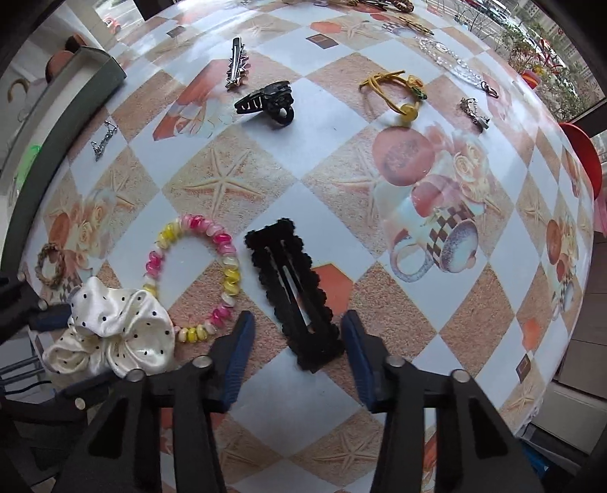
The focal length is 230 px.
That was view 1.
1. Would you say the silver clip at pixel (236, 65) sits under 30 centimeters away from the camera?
Yes
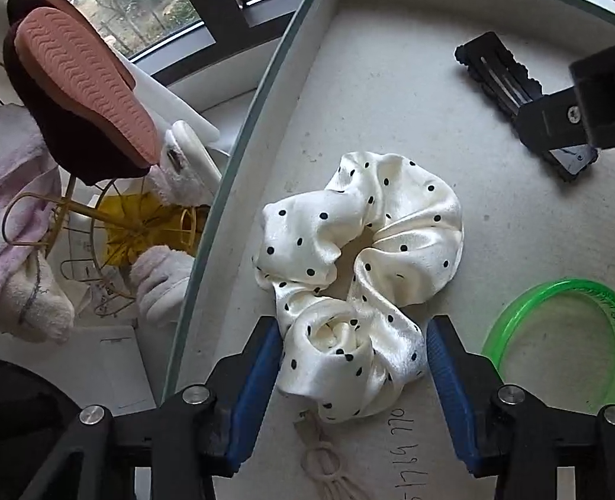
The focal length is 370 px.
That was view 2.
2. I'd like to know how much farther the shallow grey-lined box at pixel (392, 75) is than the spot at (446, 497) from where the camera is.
3.0 centimeters
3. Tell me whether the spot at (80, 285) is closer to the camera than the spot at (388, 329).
No
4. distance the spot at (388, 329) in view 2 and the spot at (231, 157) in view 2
8.3 centimeters
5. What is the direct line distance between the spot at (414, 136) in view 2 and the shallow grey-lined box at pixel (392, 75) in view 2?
3.4 centimeters
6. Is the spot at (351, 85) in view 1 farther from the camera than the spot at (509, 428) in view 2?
Yes
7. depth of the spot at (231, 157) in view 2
13.3 centimeters
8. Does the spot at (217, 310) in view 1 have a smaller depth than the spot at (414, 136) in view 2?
Yes
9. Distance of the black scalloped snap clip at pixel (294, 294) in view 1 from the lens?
12.4 centimeters
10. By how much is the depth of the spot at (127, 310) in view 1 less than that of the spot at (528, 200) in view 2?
3.0 centimeters
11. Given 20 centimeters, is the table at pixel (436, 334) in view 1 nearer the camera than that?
Yes
